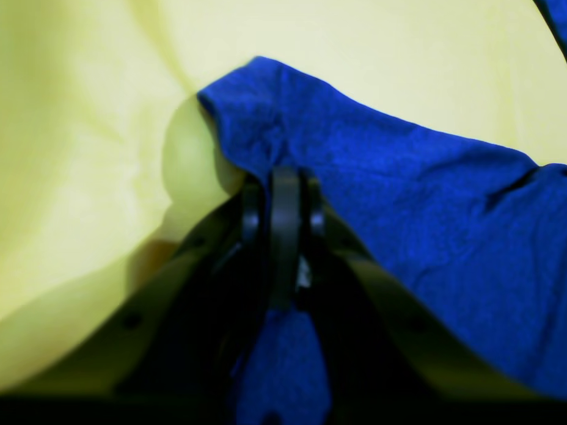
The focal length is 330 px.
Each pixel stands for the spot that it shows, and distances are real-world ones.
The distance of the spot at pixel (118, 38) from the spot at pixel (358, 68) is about 110 mm.
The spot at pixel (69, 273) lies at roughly 95 mm from the camera.
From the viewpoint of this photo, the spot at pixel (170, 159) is 113 mm away.
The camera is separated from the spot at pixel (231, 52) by 130 mm.
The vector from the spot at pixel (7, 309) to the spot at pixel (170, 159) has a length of 62 mm.
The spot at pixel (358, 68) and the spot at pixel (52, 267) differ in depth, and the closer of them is the spot at pixel (52, 267).
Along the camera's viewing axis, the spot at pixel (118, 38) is 108 mm out.
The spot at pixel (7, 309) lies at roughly 87 mm from the camera.
